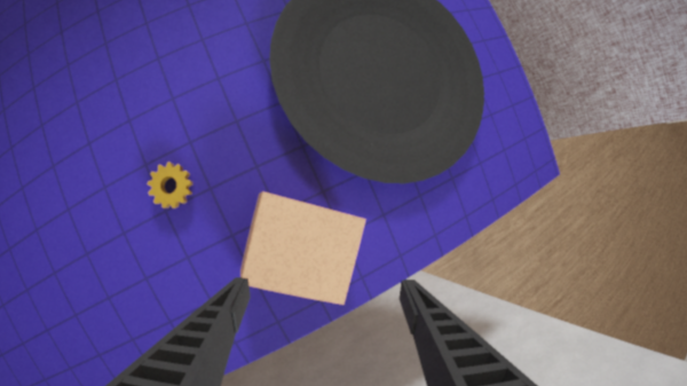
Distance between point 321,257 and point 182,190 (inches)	5.1in
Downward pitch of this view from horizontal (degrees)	73°
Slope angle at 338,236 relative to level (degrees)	0°
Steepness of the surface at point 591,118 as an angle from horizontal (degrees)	90°
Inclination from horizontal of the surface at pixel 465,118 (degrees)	21°
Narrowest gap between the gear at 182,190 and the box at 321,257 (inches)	2.3in
